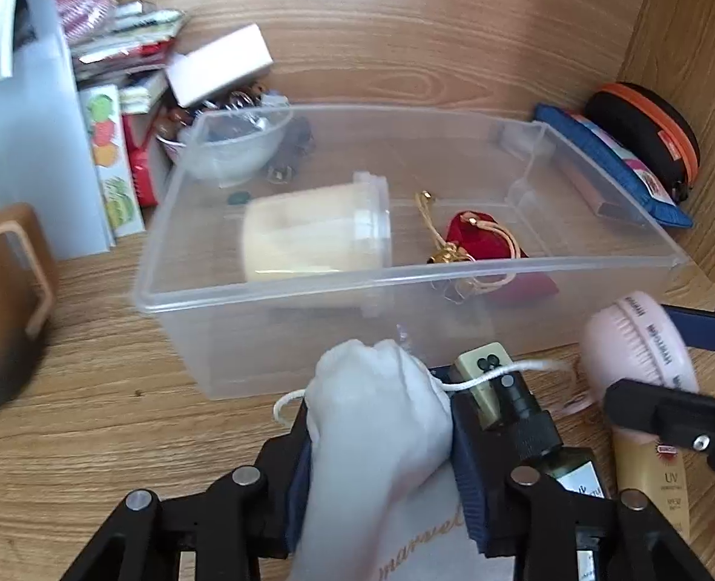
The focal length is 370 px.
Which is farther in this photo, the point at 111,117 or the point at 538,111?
the point at 538,111

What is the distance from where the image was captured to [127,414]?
146 millimetres

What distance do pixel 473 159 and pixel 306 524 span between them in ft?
0.882

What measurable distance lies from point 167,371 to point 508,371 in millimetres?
158

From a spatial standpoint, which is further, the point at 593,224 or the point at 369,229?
the point at 593,224

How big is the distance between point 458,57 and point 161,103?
27.9 cm

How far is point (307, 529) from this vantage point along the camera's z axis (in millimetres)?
74

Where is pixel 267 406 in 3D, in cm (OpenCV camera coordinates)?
(-4.1, 5.2, 16.0)

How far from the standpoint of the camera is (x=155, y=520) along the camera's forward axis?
0.193ft

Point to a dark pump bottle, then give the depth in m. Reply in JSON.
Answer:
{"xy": [527, 435], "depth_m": 0.117}

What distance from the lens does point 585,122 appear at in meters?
0.323

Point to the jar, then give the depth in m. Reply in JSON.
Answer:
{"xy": [636, 344], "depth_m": 0.101}

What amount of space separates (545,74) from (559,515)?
0.451 m

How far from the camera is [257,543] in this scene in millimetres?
63

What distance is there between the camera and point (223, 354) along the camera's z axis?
5.15 inches

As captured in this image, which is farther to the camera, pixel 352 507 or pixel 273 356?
pixel 273 356

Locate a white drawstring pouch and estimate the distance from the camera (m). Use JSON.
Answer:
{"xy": [370, 393], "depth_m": 0.095}

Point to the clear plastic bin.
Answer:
(327, 284)

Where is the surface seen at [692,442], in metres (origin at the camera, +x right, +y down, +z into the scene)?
(0.101, 0.045, 0.071)

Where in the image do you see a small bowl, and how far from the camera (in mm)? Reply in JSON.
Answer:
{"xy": [230, 147], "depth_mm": 227}

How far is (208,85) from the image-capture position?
0.218 meters

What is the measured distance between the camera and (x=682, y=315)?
0.407 feet
